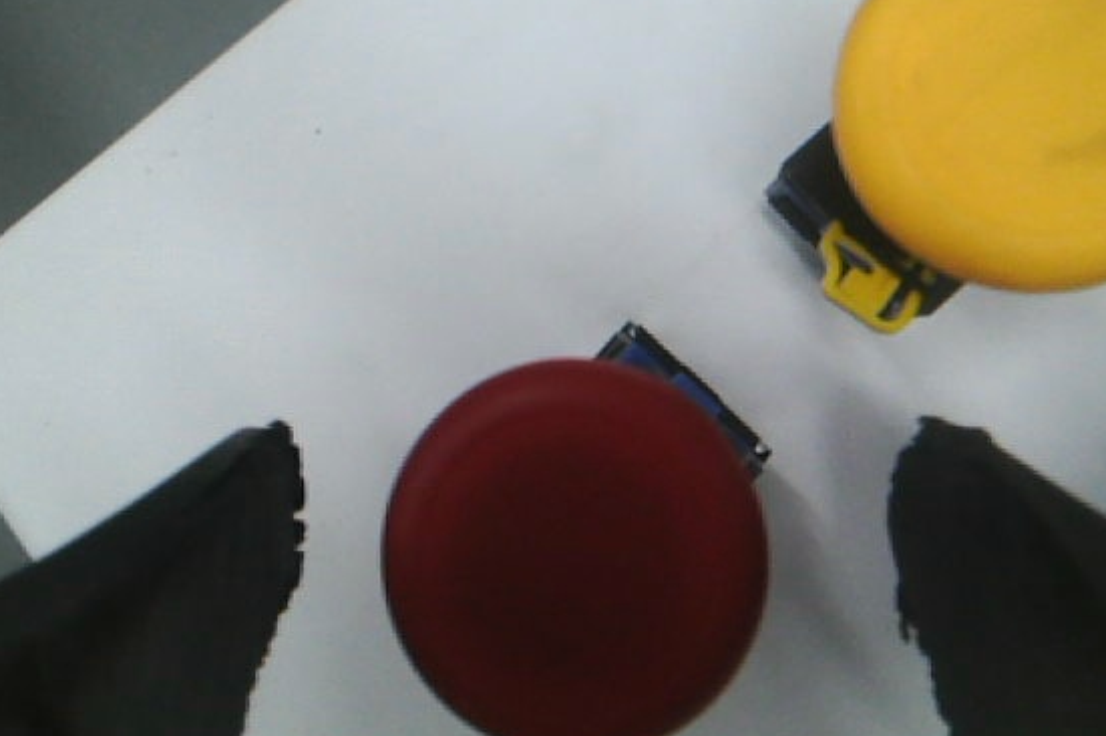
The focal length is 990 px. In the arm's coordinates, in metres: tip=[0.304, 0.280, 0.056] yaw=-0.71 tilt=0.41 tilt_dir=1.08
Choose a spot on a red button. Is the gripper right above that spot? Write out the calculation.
Red button: at (580, 556)
Going straight down, the gripper lands at: (597, 550)
Error right in the image ≈ 0.000 m
Error up in the image ≈ 0.005 m
Image right, in the arm's axes = (cos(yaw), sin(yaw)) = (cos(-0.71), sin(-0.71)) = (0.758, -0.652)
Image up, in the arm's axes = (-sin(yaw), cos(yaw)) = (0.652, 0.758)
Move = error right × image right + error up × image up = 0.000 × (0.758, -0.652) + 0.005 × (0.652, 0.758) = (0.003, 0.004) m
Goal = tip + move = (0.304, 0.280) + (0.003, 0.004) = (0.307, 0.284) m
Length of the move = √(0.003² + 0.004²) = 0.005 m
Lined up (within 0.02 m)? 0.005 < 0.02, so yes
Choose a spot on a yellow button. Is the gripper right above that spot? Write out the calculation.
Yellow button: at (1038, 77)
Going straight down, the gripper lands at: (597, 550)
Error right in the image ≈ 0.041 m
Error up in the image ≈ 0.051 m
Image right, in the arm's axes = (cos(yaw), sin(yaw)) = (cos(-0.71), sin(-0.71)) = (0.758, -0.652)
Image up, in the arm's axes = (-sin(yaw), cos(yaw)) = (0.652, 0.758)
Move = error right × image right + error up × image up = 0.041 × (0.758, -0.652) + 0.051 × (0.652, 0.758) = (0.064, 0.012) m
Goal = tip + move = (0.304, 0.280) + (0.064, 0.012) = (0.368, 0.292) m
Length of the move = √(0.064² + 0.012²) = 0.065 m
Lined up (within 0.02 m)? 0.065 ≥ 0.02, so no
